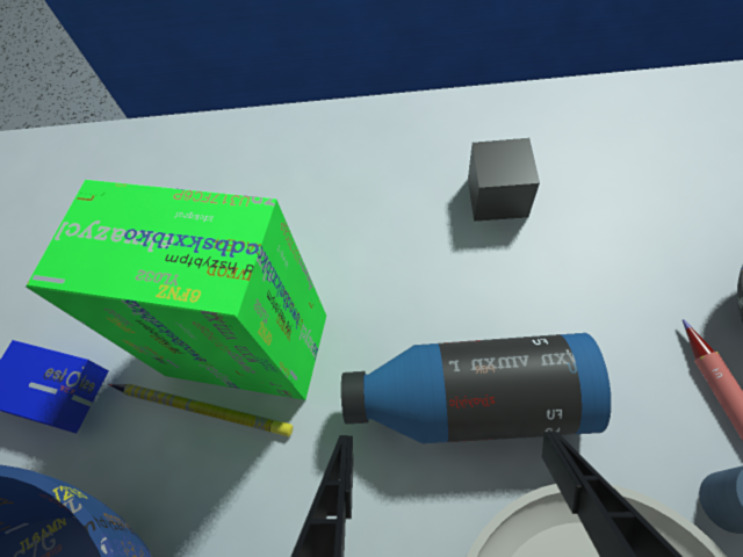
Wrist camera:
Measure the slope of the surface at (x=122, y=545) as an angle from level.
85°.
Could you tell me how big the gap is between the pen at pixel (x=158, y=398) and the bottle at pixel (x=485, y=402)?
3.8 cm.
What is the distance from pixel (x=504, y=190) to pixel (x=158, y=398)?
27.1 cm.
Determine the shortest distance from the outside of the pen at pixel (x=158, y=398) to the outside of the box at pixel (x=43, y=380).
0.7 cm.
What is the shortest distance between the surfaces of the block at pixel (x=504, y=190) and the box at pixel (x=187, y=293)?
13.2 cm.
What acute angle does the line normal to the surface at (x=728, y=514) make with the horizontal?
0°.
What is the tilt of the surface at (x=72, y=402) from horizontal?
89°.
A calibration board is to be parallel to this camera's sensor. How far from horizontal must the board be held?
28°.
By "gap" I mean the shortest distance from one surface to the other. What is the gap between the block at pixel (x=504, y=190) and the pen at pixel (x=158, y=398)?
19.6 cm.
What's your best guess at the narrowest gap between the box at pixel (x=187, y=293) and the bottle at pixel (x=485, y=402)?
2.7 cm.
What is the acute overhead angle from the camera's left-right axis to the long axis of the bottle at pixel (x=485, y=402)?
2°.
